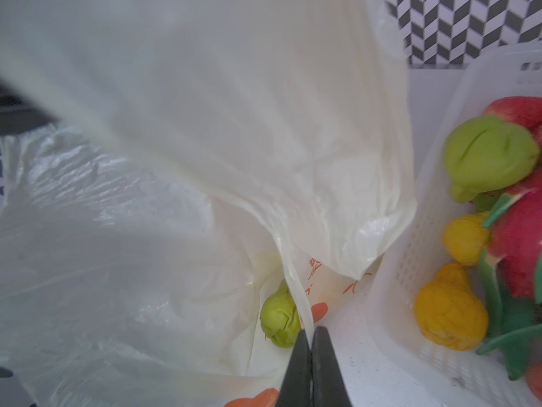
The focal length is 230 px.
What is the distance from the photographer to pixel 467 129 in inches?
7.22

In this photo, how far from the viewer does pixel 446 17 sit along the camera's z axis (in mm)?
362

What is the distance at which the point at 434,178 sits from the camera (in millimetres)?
209

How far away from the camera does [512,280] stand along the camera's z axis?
0.544 ft

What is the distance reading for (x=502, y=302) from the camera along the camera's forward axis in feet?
0.588

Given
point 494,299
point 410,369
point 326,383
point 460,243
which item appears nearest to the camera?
point 326,383

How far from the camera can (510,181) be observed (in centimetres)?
16.7

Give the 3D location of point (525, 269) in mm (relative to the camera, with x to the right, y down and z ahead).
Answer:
(202, 48, 150)

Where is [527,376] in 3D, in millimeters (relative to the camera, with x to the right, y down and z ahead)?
(225, 142, 161)

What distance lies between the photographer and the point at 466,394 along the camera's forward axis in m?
0.129

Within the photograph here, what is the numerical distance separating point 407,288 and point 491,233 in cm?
9.7

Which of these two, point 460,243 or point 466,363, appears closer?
point 466,363

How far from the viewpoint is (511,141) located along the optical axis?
6.31 inches

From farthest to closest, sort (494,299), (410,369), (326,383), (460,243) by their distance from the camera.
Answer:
(460,243) → (494,299) → (410,369) → (326,383)

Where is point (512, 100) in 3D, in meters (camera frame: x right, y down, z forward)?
(0.274, -0.111, 0.223)

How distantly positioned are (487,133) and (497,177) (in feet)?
0.120

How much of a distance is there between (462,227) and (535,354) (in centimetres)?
12.1

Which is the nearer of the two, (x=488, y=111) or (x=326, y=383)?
(x=326, y=383)

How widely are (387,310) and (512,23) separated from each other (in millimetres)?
458

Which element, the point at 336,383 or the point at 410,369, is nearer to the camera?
the point at 336,383

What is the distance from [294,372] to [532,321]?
0.252m

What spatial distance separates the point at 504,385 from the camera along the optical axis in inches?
6.49

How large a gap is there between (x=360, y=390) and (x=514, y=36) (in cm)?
53.8
